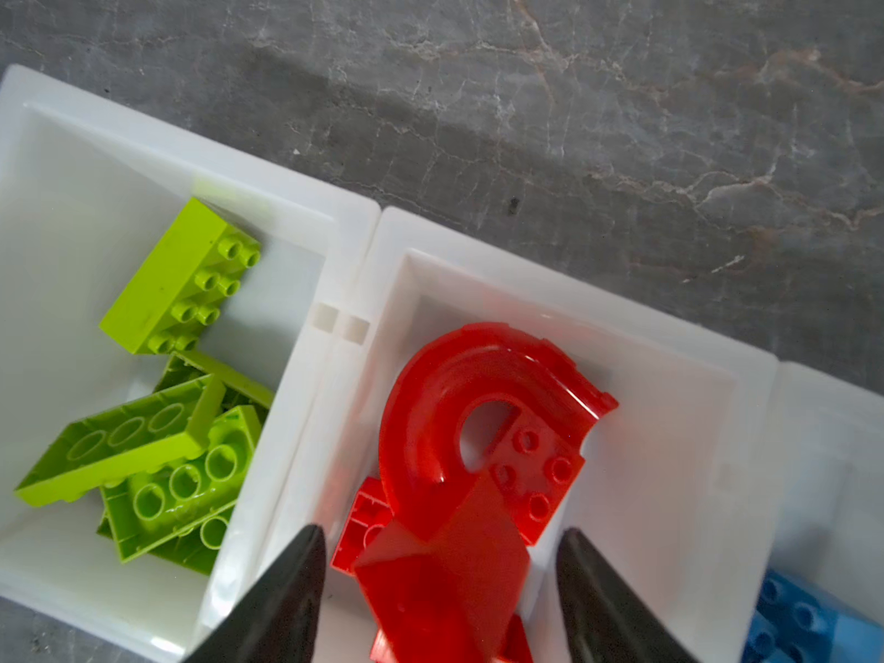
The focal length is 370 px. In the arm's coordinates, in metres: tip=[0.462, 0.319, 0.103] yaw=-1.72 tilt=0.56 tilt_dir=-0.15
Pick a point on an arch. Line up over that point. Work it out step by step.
Arch: pixel (452, 389)
Going straight down, the gripper lands at: (451, 464)
Offset right in the image ≈ 0.000 m
Offset up in the image ≈ 0.036 m
Image right, in the arm's axes = (cos(yaw), sin(yaw)) = (cos(-1.72), sin(-1.72)) = (-0.149, -0.989)
Image up, in the arm's axes = (-sin(yaw), cos(yaw)) = (0.989, -0.149)
Move = offset right × image right + offset up × image up = 0.000 × (-0.149, -0.989) + 0.036 × (0.989, -0.149) = (0.036, -0.005) m
New position = tip + move = (0.462, 0.319) + (0.036, -0.005) = (0.498, 0.314) m
Length of the move = √(0.036² + (-0.005)²) = 0.036 m
Already lined up (within 0.02 m)? 0.036 ≥ 0.02, so no
